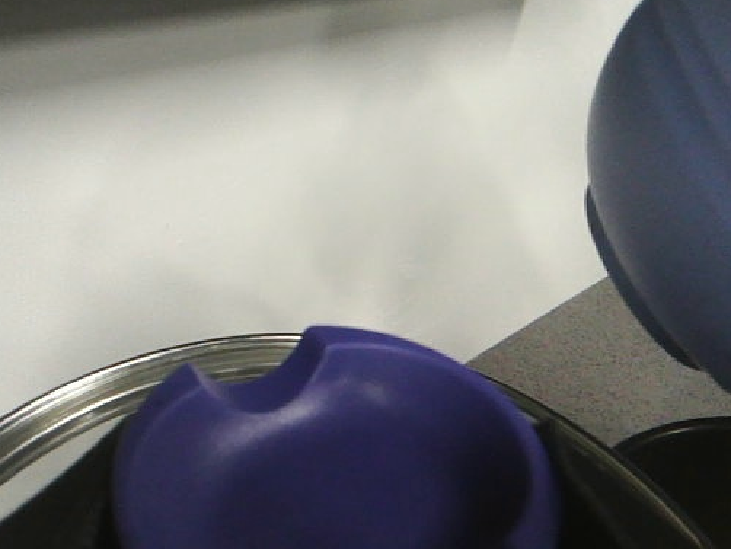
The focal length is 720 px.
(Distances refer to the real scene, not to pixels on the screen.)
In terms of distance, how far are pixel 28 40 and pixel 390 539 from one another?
8.92 inches

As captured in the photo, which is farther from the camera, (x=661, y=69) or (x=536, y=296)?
(x=536, y=296)

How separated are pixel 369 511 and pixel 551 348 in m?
0.494

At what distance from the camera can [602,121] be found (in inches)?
7.43

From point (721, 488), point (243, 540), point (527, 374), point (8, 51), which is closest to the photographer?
point (243, 540)

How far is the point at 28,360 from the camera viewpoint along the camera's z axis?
292 millimetres

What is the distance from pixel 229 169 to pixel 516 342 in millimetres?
318

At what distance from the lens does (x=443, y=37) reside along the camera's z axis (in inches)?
15.51

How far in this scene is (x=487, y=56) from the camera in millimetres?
426

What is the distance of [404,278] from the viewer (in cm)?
45.1

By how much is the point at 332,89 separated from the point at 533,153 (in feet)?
0.653

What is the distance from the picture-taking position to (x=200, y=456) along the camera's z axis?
0.089 meters

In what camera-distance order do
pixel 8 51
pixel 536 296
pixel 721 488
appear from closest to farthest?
pixel 8 51 → pixel 721 488 → pixel 536 296

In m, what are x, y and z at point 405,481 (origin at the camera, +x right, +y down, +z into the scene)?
(0.005, 0.027, 0.094)

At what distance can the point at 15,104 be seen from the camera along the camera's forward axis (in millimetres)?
250

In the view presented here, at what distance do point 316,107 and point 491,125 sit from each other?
5.84 inches

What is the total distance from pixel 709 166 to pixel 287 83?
214 mm

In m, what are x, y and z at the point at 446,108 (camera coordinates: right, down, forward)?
(0.047, -0.096, 0.418)

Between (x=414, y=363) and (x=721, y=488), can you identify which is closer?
(x=414, y=363)

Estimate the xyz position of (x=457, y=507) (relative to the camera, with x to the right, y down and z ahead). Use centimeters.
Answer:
(1.2, 2.9, 9.2)

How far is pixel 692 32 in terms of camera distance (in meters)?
0.166

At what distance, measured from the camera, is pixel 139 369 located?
0.173 m

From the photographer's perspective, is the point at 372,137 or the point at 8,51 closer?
the point at 8,51
